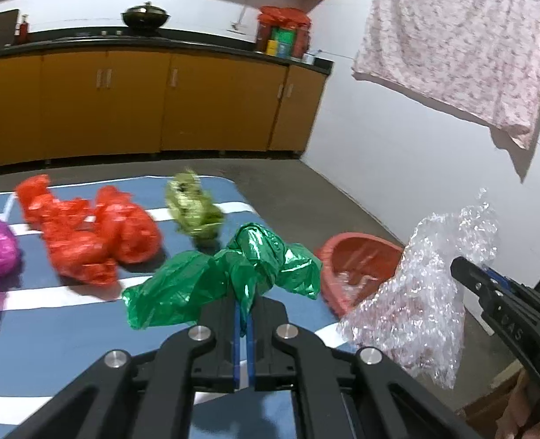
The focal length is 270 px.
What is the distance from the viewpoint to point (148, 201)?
1.337ft

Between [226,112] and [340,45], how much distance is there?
3.371 ft

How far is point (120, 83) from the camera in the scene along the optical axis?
3.892 ft

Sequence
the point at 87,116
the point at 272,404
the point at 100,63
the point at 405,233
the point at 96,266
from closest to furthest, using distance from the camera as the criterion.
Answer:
the point at 272,404
the point at 96,266
the point at 100,63
the point at 87,116
the point at 405,233

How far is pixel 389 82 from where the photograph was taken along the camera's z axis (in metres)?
1.42

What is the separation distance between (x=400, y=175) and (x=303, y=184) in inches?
26.47

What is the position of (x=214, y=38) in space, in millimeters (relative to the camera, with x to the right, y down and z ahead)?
(-399, -1411, 1731)

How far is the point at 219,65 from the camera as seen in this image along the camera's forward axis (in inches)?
56.11

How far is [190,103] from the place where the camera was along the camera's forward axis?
148.5cm

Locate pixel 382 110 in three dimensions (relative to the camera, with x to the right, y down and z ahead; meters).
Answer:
(0.731, -0.682, 1.516)

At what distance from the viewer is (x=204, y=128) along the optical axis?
164.3cm

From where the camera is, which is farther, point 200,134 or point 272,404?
point 200,134

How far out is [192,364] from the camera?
0.218ft

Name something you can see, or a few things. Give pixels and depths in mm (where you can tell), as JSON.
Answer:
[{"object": "black wok", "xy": [145, 17], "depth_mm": 1126}, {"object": "blue striped mat", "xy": [37, 335], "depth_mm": 173}, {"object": "dark counter", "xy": [138, 44], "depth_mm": 1104}, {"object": "pale floral cloth", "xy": [459, 23]}]

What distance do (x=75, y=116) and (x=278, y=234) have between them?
130.7 centimetres

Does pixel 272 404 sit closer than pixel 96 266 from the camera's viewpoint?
Yes

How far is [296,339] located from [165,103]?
1.63 meters

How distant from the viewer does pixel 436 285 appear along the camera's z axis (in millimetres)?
185
